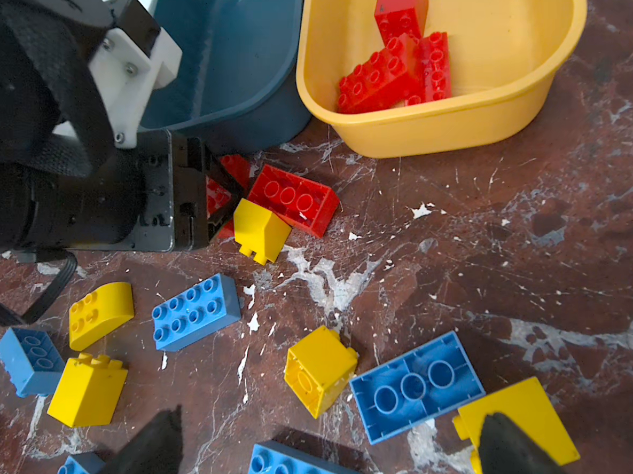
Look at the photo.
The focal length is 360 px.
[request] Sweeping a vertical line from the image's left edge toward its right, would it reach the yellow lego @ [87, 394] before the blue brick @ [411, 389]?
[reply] yes
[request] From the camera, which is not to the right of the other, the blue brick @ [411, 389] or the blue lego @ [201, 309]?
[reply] the blue lego
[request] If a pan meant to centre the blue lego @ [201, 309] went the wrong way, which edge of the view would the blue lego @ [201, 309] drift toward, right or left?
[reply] left
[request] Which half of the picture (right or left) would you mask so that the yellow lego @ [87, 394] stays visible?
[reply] right
